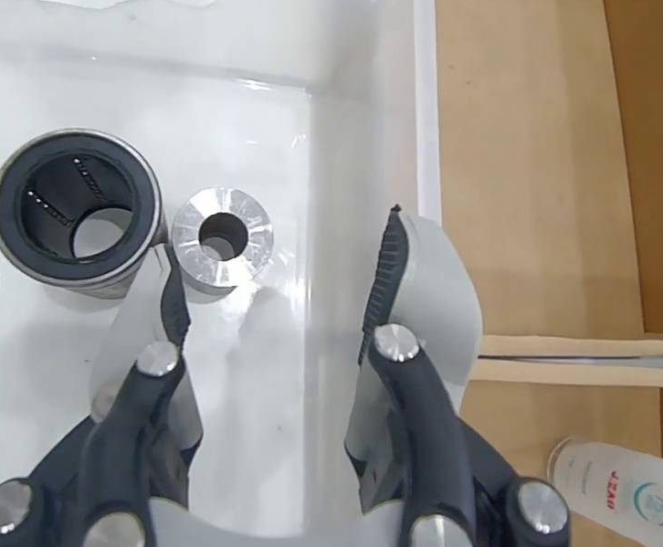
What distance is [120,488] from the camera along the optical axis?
0.064 metres

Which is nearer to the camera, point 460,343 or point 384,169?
point 460,343

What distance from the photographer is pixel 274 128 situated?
22.6 centimetres

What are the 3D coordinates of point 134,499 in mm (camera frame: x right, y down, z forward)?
(-29, 33, 63)

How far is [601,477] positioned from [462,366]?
17.3cm

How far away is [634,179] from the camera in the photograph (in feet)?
0.945

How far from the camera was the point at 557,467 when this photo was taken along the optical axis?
0.244 m

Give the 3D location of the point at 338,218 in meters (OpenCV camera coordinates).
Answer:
(0.001, -0.025, 0.207)

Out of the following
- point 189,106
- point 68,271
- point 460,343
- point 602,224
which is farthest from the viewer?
point 602,224

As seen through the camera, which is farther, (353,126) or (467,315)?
(353,126)

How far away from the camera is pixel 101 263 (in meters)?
0.131

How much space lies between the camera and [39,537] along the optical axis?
0.209 ft

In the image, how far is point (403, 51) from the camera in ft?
0.493

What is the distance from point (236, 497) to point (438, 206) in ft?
0.524

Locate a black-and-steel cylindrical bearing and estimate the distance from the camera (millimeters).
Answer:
(73,211), 171 millimeters

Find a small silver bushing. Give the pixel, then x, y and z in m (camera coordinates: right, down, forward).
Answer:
(224,236), at (-0.046, -0.015, 0.177)

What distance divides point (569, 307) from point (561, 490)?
0.099m

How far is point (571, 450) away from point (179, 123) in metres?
0.268

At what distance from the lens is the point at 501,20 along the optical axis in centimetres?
27.7
